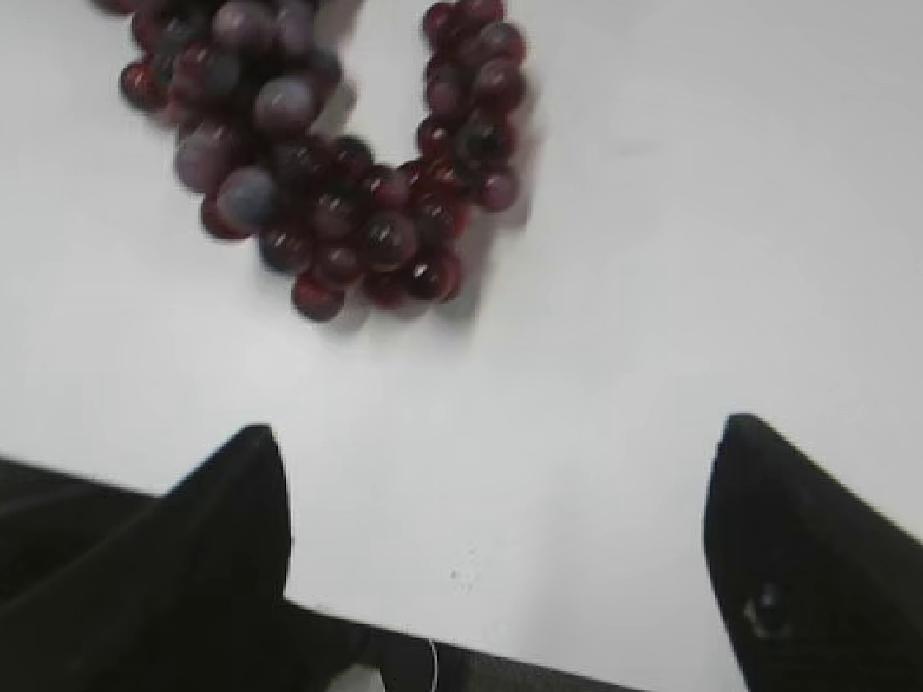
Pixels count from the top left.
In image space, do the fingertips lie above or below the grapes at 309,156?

Below

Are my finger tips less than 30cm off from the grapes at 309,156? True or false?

True

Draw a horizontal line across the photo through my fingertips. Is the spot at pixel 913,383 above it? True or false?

True

